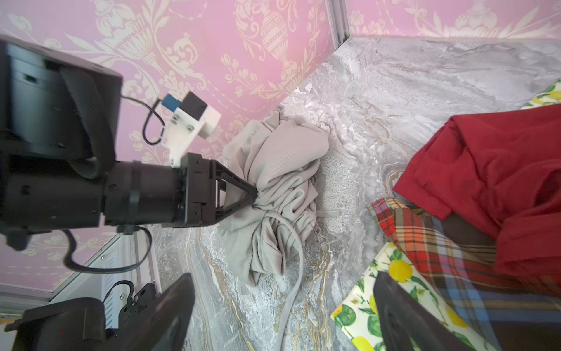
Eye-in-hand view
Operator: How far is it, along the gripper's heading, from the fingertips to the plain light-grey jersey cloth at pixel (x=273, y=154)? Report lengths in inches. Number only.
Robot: 7.8
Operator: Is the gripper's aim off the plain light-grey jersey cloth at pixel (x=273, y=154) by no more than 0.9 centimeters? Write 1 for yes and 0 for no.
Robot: 0
